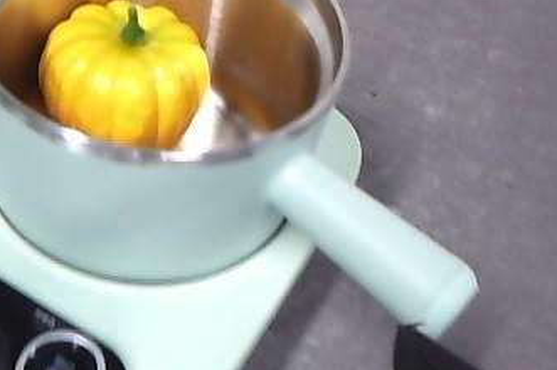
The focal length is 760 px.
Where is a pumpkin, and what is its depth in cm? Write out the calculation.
Position in the image: (127, 74)
Edges: (41, 58), (209, 86)
Apparent span = √((209 - 41)² + (86 - 58)²) = 170 px
Physical span ≈ 7.9 cm
Distance = focal length · physical span / apparent span = 760 · 7.9 / 170 = 35.3 cm
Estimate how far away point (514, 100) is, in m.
0.524
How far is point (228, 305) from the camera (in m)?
0.327
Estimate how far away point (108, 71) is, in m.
0.337
